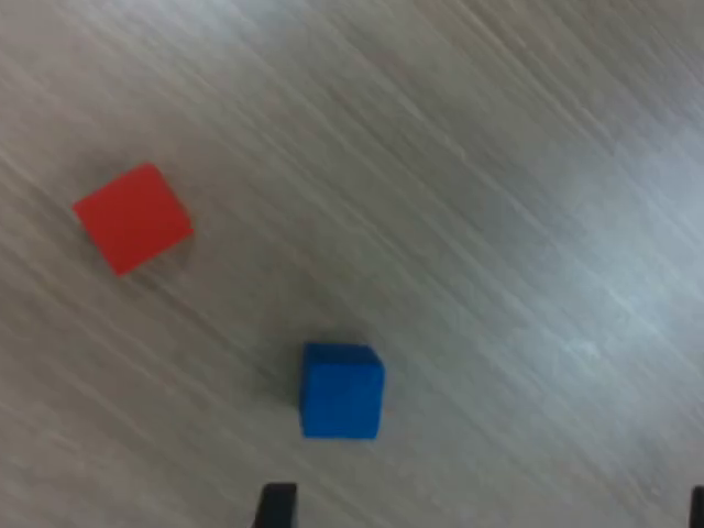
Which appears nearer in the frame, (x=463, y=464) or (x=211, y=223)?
(x=211, y=223)

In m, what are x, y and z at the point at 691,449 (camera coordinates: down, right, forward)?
(0.074, 0.138, 0.275)

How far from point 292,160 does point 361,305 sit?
5.8 centimetres

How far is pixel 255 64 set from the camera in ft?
0.745

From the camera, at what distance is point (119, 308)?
230mm

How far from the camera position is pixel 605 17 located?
24.4cm

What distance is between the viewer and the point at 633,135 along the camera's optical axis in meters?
0.252

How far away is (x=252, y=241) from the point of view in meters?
0.235

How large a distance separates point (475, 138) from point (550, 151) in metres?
0.029

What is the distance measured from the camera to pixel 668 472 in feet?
0.901

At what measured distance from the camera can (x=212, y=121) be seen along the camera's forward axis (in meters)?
0.227

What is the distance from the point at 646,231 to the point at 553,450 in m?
0.092

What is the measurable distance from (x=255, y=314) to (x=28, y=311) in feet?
0.245

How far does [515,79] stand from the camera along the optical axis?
9.53 inches

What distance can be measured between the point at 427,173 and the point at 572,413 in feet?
0.362

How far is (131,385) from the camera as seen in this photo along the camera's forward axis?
23.4 centimetres

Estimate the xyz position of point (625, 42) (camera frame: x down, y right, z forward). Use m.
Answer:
(-0.081, 0.099, 0.247)

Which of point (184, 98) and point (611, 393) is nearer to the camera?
point (184, 98)

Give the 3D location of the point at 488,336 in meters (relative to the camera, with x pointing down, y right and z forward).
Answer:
(0.026, 0.052, 0.254)

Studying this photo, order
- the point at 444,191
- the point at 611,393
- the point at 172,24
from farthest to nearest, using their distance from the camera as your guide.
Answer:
the point at 611,393, the point at 444,191, the point at 172,24

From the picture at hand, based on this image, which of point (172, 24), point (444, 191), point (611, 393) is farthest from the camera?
point (611, 393)

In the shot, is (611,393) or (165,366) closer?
(165,366)

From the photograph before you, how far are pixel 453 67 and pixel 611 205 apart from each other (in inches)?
3.12
